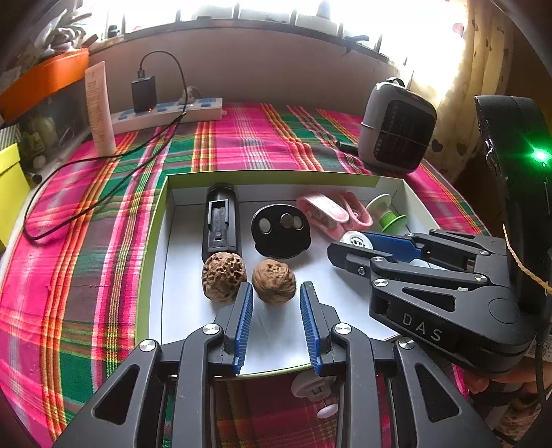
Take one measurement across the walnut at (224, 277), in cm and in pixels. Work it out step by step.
Actual span ≈ 2.6 cm
Endpoints: (201, 277), (246, 277)
Apparent span = 246 - 201 = 45 px
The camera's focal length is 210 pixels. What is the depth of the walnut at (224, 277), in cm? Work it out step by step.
Depth = focal length × actual span / apparent span = 210 × 2.6 / 45 = 12.1 cm
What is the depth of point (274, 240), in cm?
14.9
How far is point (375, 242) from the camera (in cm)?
15.4
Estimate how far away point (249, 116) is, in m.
0.352
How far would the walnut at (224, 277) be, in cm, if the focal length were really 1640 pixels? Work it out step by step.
Depth = focal length × actual span / apparent span = 1640 × 2.6 / 45 = 94.8 cm
